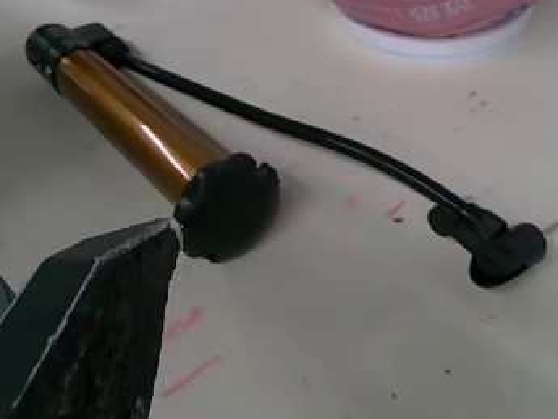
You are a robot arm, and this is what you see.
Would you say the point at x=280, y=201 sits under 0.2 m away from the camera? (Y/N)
N
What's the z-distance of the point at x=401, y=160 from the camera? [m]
0.286 m
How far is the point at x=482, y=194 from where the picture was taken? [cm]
26.6 cm
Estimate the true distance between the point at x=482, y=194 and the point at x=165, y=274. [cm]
19.9 cm
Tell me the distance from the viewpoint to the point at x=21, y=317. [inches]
2.7 in
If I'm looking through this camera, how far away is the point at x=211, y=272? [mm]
261 mm
